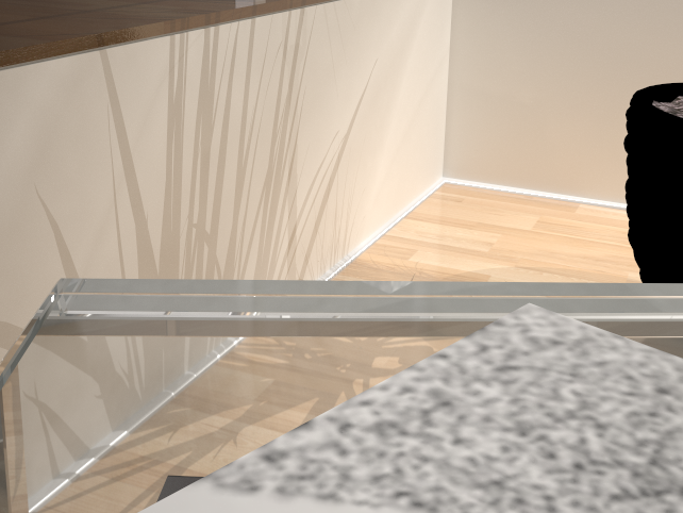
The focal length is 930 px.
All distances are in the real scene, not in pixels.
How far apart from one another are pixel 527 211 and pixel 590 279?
339 millimetres

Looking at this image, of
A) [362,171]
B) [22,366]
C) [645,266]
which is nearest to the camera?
[22,366]

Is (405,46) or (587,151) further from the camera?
(587,151)

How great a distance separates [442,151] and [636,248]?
2.50 feet

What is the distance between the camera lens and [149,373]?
1.28 feet

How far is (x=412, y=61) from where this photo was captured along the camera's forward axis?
169 cm

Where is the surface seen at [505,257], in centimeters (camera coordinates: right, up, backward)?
(28, 0, -159)

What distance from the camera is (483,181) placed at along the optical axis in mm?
1954

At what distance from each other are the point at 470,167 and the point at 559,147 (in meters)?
0.20

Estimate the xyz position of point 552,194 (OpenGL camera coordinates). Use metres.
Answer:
(0.44, 0.13, -1.90)

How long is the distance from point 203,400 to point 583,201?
160cm

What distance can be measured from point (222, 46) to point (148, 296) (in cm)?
68

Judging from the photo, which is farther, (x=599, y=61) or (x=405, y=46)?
(x=599, y=61)

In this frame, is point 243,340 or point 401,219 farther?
point 401,219

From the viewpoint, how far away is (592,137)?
183cm

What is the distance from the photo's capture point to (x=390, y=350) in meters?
0.41

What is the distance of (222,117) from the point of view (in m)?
1.12

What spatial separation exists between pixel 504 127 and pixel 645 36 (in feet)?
1.11

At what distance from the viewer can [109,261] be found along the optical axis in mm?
970

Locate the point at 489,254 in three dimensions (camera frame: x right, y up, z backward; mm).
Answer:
(256, 2, -1602)

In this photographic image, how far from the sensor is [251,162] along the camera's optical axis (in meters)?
1.20

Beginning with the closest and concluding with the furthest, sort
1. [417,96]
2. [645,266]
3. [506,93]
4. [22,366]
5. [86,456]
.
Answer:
1. [86,456]
2. [22,366]
3. [645,266]
4. [417,96]
5. [506,93]

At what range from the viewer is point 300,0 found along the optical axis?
1243 millimetres
